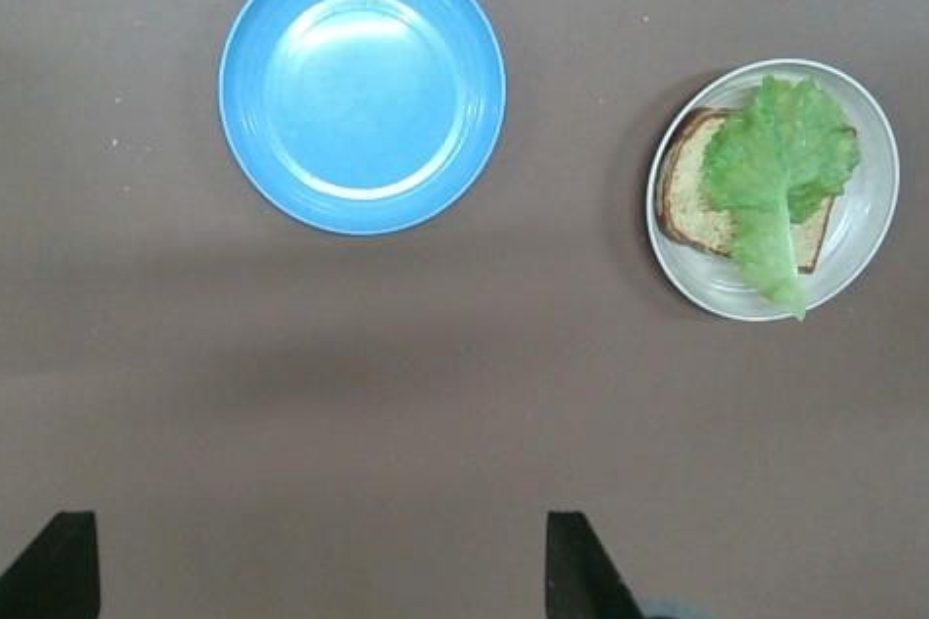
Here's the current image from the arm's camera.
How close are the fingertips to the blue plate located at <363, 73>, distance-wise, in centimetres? ~41.8 centimeters
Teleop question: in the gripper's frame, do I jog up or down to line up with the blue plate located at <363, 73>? up
